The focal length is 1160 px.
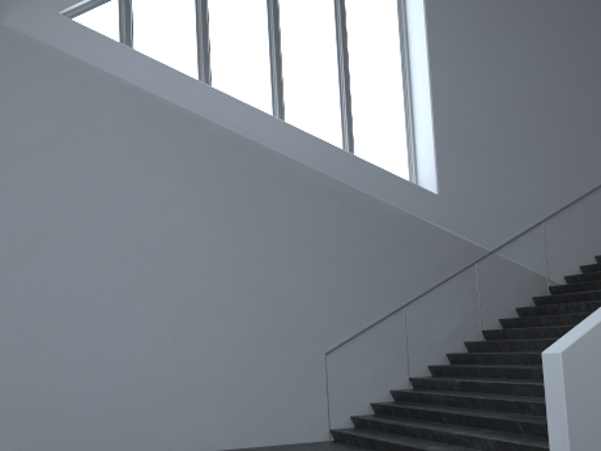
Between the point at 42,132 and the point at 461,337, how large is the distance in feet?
24.8

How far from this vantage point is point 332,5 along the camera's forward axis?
62.2ft

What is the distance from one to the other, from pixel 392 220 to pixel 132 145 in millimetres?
4524

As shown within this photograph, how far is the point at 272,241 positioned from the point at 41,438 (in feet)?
14.7

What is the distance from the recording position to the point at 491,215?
19.5 metres

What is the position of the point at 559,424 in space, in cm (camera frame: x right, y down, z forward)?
(233, 179, 1084)

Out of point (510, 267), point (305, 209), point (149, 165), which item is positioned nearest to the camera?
point (149, 165)

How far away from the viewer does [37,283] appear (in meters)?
15.1

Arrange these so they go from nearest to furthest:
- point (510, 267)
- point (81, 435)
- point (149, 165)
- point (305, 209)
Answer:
point (81, 435) < point (149, 165) < point (305, 209) < point (510, 267)

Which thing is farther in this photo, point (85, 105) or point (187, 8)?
point (187, 8)

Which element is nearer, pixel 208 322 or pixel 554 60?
pixel 208 322

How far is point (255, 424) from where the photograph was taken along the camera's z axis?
16641 mm

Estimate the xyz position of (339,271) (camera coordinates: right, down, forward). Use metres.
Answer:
(0.57, 0.69, 17.71)

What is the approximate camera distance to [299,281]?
681 inches

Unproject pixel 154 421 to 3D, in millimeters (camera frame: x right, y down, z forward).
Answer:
(-1990, 2671, 15809)

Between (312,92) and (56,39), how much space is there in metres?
4.61

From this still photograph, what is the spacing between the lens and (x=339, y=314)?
57.8 ft

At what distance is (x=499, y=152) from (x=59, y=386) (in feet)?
28.2

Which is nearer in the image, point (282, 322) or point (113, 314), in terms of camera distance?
point (113, 314)

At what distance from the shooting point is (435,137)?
19.0 m

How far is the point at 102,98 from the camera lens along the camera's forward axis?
1592 centimetres

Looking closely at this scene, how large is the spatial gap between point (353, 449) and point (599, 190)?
7625 millimetres

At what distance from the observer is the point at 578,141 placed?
20.7m
